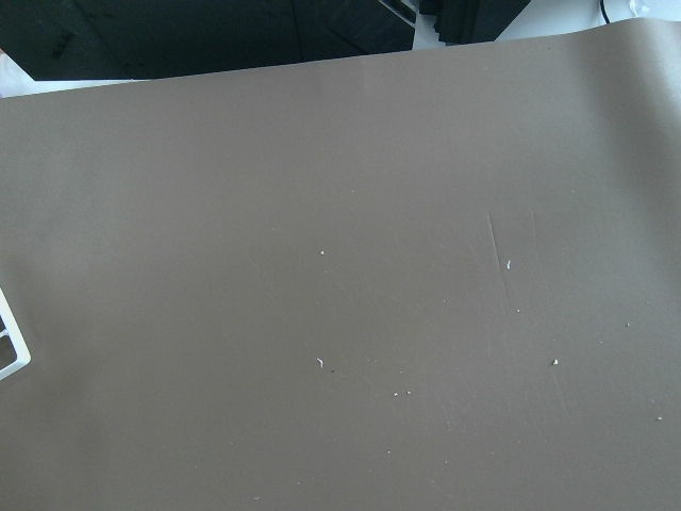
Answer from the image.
nearer the camera, the surface at (466,350) or the surface at (128,92) ... the surface at (466,350)
estimated 3D distance, the surface at (380,406) to the surface at (31,257) ... 0.309 m
the surface at (220,290) observed depth ... 0.395 m
the surface at (31,257) range from camera ... 0.408 m
depth at the surface at (158,245) ... 0.407 m
the surface at (380,406) distance to camera ... 0.368 m
the surface at (144,210) distance to camera ... 0.415 m
